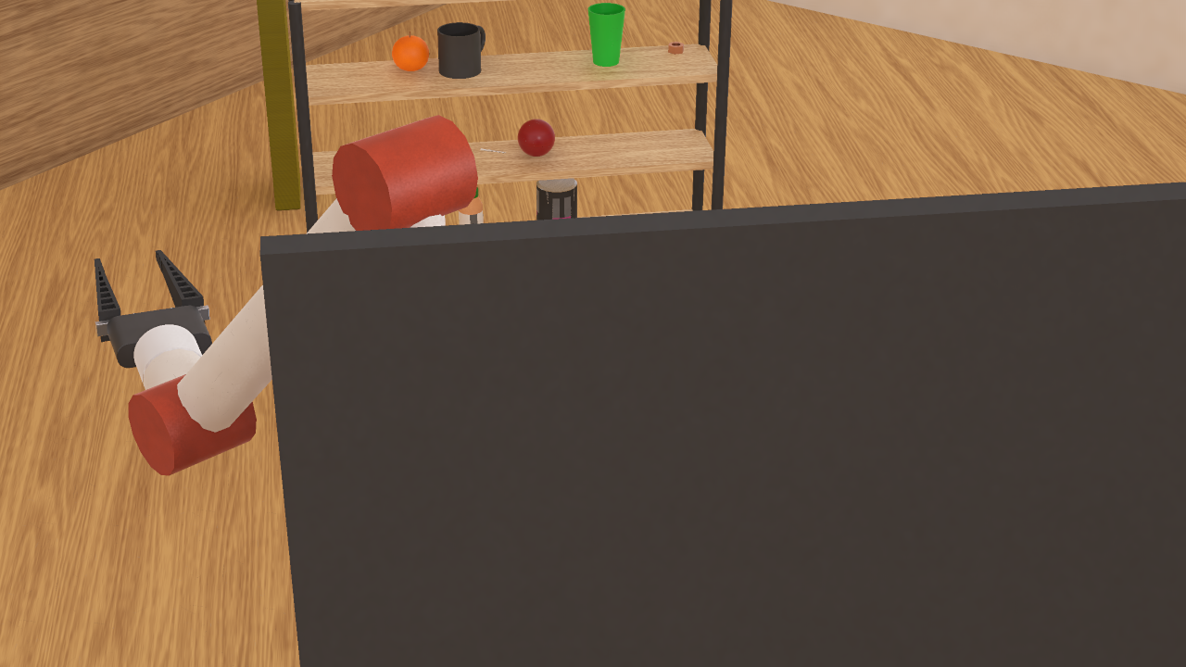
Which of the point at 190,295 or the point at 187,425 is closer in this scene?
the point at 187,425

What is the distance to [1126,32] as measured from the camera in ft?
15.843

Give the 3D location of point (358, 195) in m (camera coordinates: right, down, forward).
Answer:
(-0.175, -0.102, 1.312)

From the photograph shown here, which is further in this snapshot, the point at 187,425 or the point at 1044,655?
the point at 187,425

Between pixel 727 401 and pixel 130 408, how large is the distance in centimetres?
74.7

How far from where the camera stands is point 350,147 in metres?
1.297

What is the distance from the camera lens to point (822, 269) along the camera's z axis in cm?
89.7

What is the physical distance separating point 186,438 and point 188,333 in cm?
15.5

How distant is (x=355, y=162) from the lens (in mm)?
1299

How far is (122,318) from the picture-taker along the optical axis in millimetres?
1630

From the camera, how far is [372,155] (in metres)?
1.282

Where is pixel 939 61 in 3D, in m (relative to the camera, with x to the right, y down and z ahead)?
(0.983, -0.772, 5.007)

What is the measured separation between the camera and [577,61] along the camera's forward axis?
122.27 inches

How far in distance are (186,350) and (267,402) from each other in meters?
1.849

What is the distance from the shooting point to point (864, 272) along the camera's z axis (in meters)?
0.901

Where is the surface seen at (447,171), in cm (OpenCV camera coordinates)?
(-10.8, -12.0, 131.1)

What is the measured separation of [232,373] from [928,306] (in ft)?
2.317

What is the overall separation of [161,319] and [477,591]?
0.763 m

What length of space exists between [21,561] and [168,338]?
1535 millimetres

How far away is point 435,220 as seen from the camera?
52.40 inches

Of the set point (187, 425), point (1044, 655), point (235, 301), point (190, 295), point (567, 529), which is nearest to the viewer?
point (567, 529)

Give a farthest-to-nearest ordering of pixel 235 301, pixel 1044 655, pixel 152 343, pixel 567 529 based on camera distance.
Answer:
pixel 235 301, pixel 152 343, pixel 1044 655, pixel 567 529

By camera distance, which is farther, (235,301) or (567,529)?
(235,301)
